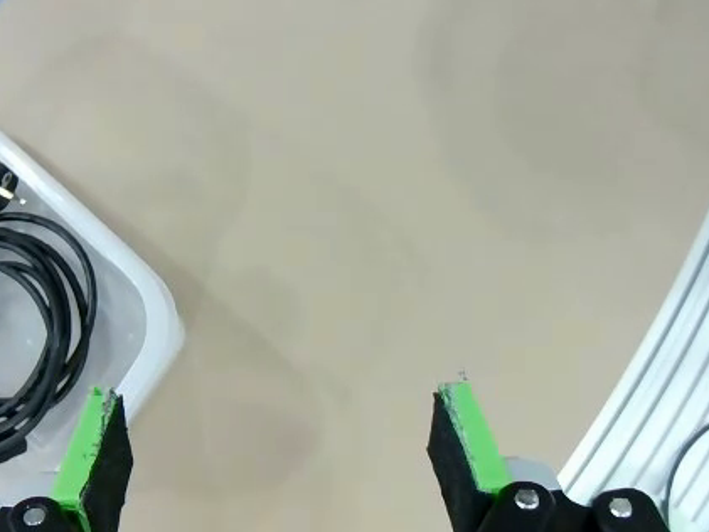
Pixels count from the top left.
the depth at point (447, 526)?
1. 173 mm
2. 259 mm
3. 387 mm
3. 387 mm
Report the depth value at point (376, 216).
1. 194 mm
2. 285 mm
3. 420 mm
3. 420 mm
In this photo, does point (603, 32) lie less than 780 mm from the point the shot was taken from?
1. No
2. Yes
2. Yes
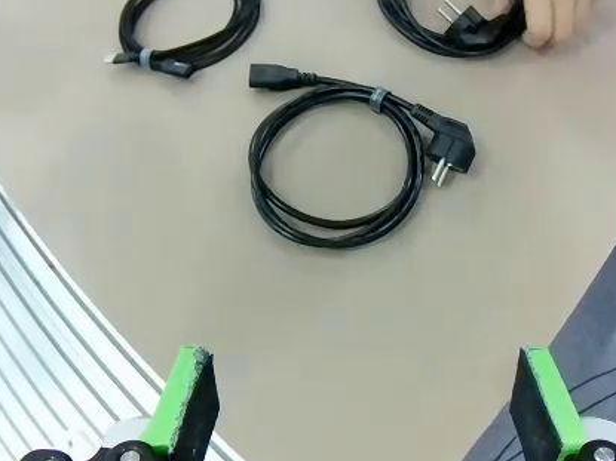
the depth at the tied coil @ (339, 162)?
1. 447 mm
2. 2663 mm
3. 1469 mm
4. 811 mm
1. 447 mm
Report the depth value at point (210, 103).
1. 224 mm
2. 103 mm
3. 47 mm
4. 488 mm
4. 488 mm
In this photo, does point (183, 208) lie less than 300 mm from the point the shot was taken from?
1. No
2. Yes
1. No
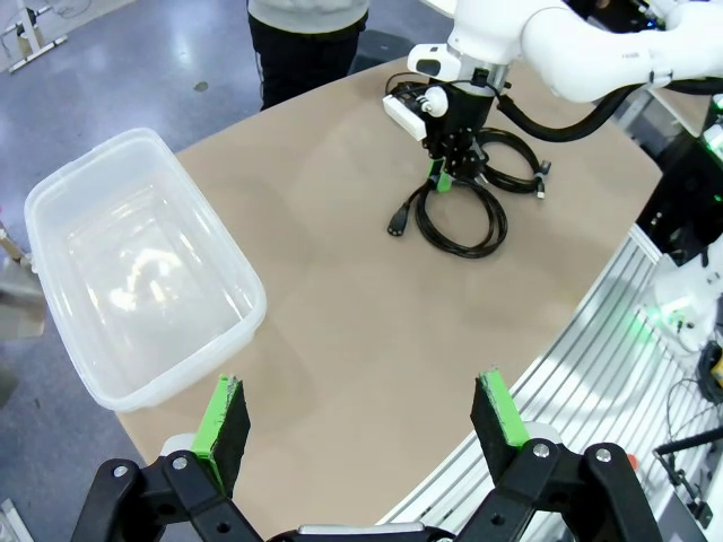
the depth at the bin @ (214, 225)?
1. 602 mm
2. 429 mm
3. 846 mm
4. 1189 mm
2. 429 mm
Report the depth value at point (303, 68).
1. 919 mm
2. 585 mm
1. 919 mm
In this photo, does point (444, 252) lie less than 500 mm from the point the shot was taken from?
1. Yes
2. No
2. No
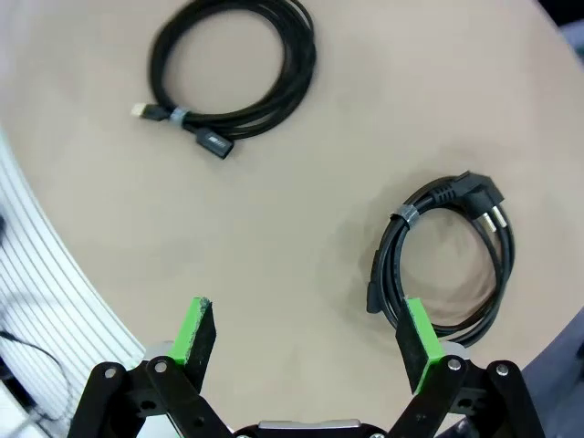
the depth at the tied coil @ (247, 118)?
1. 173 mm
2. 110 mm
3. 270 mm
3. 270 mm
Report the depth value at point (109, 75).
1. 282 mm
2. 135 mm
1. 282 mm
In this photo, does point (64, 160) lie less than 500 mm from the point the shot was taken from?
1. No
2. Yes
2. Yes
